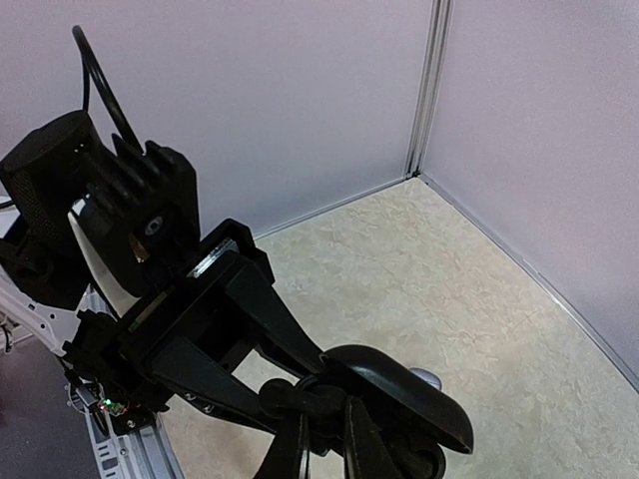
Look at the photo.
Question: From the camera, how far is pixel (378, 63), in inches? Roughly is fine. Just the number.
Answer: 24

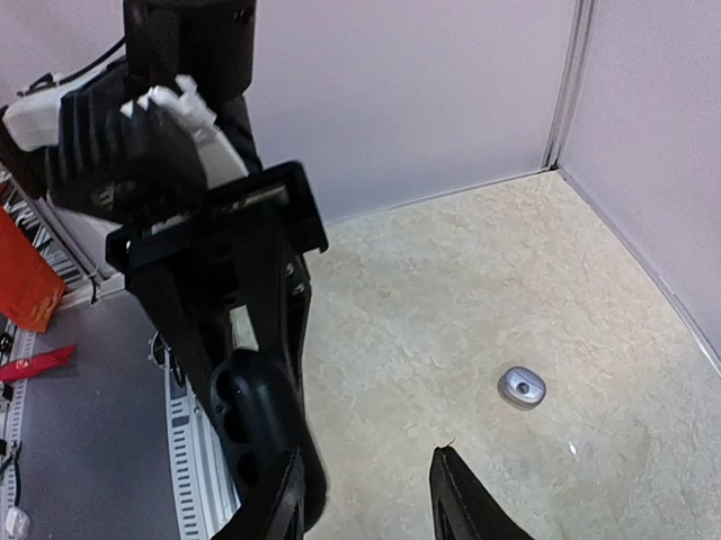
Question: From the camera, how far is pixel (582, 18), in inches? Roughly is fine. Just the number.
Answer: 21

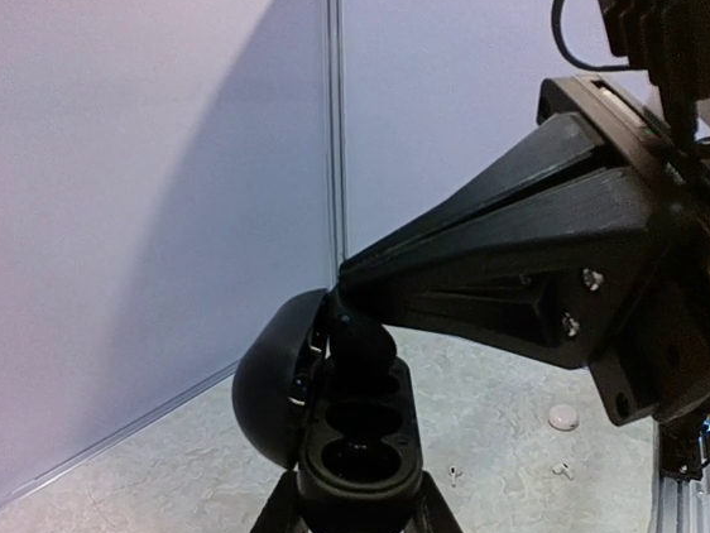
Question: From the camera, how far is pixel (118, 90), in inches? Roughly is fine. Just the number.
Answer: 20

